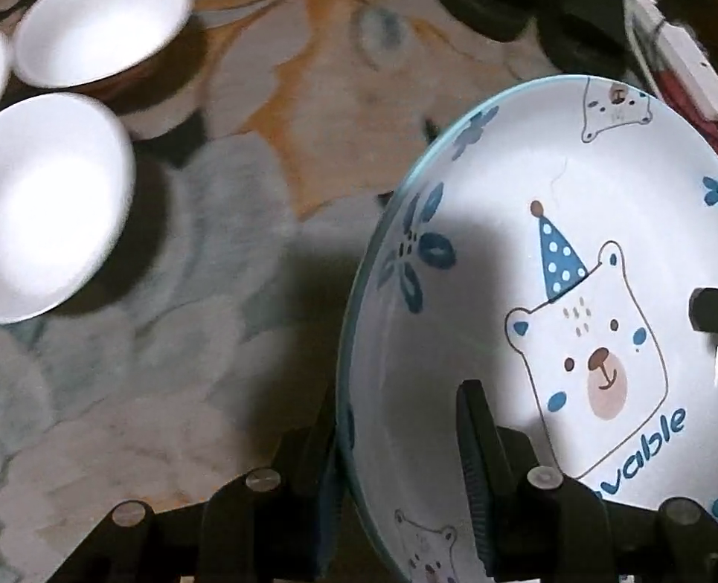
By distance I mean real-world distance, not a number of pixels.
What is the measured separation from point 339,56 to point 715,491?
32.6 centimetres

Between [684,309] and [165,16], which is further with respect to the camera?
[165,16]

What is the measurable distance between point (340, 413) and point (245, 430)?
13.7 centimetres

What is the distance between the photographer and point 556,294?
0.457 feet

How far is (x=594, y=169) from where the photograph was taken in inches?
5.62

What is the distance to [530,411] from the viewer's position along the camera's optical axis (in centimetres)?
13.4

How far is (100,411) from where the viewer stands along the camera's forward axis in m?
0.196

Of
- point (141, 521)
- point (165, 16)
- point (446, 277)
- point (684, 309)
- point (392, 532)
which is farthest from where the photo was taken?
point (165, 16)

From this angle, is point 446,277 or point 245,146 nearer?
point 446,277

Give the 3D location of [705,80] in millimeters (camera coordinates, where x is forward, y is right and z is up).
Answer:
(383, 403, 251)

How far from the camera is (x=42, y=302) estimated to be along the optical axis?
0.162 metres

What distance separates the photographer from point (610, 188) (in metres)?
0.146

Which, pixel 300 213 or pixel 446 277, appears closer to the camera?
pixel 446 277

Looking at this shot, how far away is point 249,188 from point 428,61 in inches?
6.55

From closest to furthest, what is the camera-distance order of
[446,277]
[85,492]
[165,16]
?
[446,277] < [85,492] < [165,16]

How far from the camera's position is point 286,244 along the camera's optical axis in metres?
0.241

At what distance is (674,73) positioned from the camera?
397 millimetres

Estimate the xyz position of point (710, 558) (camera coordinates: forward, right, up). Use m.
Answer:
(0.048, 0.055, -0.044)

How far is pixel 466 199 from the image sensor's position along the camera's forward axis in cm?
12.8

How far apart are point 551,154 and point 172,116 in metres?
0.214

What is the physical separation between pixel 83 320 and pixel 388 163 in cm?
19.5

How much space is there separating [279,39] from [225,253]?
0.157 metres

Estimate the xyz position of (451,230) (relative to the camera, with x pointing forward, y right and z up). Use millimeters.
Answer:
(127, 26, 17)
